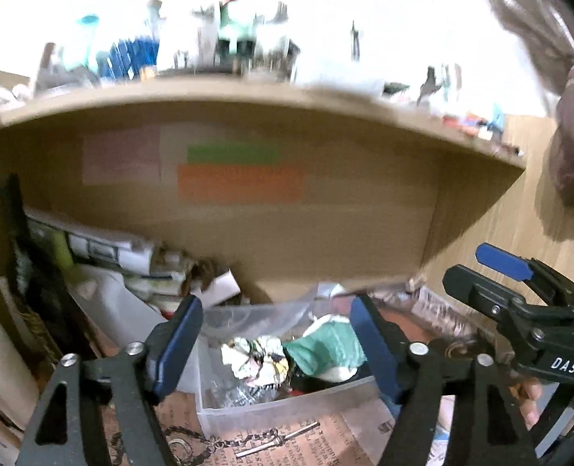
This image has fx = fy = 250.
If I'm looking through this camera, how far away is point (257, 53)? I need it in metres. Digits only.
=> 0.225
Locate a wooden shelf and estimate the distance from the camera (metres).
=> (236, 98), 0.152 m
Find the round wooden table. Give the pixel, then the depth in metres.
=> no round wooden table visible
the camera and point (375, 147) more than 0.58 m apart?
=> no
